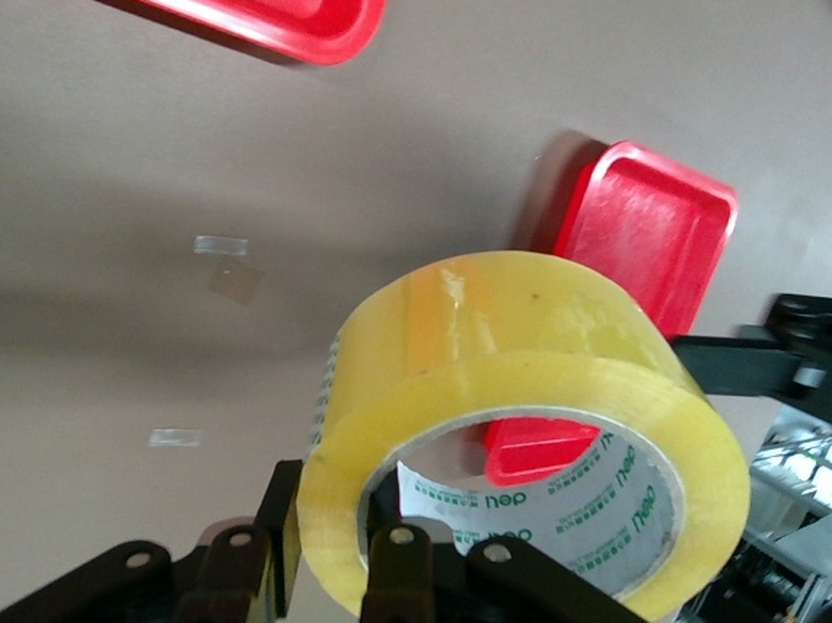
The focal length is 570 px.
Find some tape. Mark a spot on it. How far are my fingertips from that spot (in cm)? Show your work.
Where the fingertips would meet: pixel (336, 493), depth ≈ 16.4 cm
Tape: pixel (478, 338), depth ≈ 12.0 cm
Forward = object depth - fingertip depth = 12.0 - 16.4 = -4.4 cm
Right of the fingertips ≈ 3.3 cm
Down from the fingertips ≈ -5.0 cm
Distance = √(forward² + right² + down²) = √((-4.4)² + 3.3² + (-5.0)²) = 7.4 cm
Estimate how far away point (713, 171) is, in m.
0.62
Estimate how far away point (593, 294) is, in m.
0.14
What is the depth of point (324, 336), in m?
0.41
